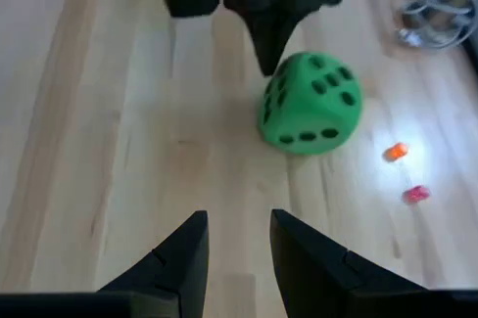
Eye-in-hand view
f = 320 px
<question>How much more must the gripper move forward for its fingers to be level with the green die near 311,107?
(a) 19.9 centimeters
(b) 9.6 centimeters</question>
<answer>(a)</answer>
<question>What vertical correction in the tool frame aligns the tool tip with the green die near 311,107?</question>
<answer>Up 1.1 centimeters.</answer>
